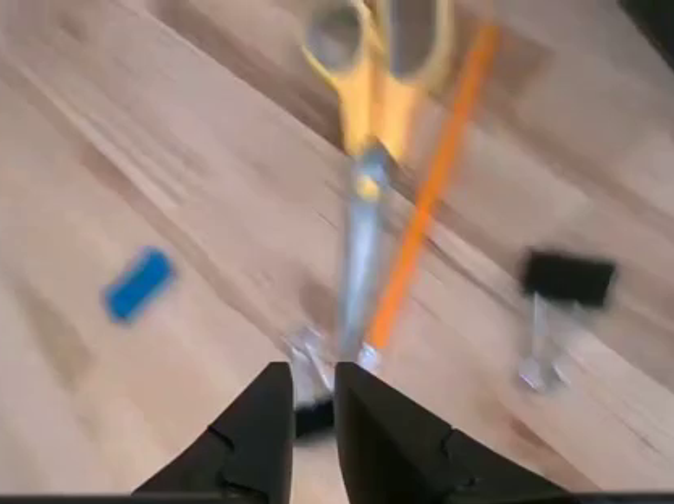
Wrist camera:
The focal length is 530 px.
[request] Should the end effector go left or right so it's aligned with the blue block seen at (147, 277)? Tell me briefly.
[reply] Easy: left.
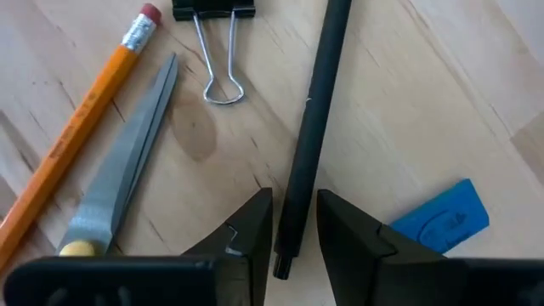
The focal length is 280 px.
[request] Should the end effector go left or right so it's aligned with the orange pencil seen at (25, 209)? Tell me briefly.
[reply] Easy: left.
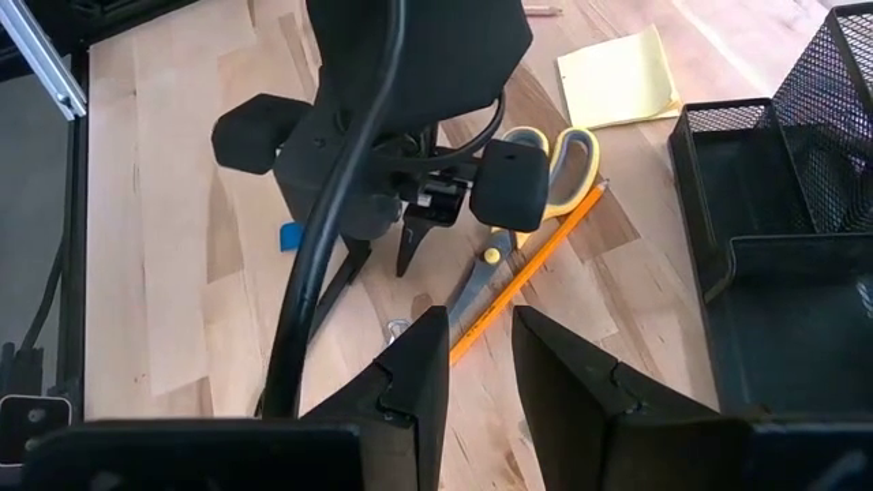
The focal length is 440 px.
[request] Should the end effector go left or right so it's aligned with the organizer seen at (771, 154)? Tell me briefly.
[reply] Easy: right.
